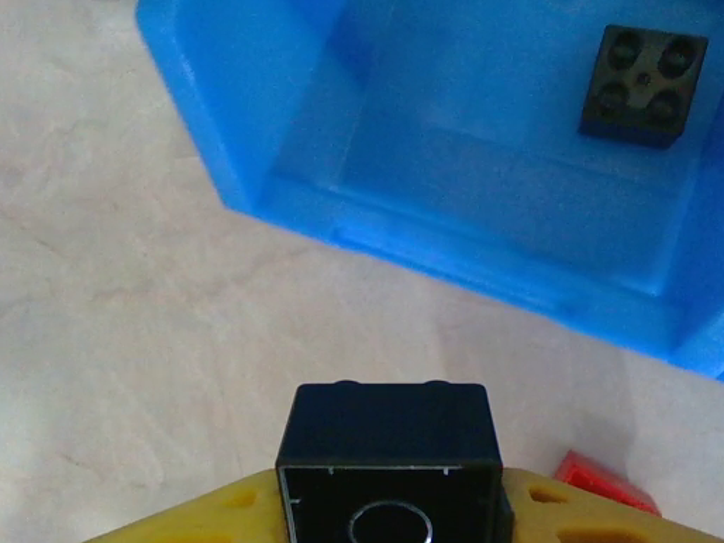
### Distance from camera to the counter at pixel (68, 305) minus distance to the blue bin at pixel (203, 79): what is it?
a: 90.6 centimetres
b: 47.4 centimetres
c: 13.0 centimetres
d: 24.8 centimetres
c

### The black cube-shaped Lego brick at pixel (389, 488): more than 11 centimetres from the lens or not?
a: No
b: Yes
a

### How far does the point at (713, 272) lie from the point of view of this shot?
a: 21.8 centimetres
b: 5.2 centimetres
c: 13.5 centimetres
d: 8.4 centimetres
c

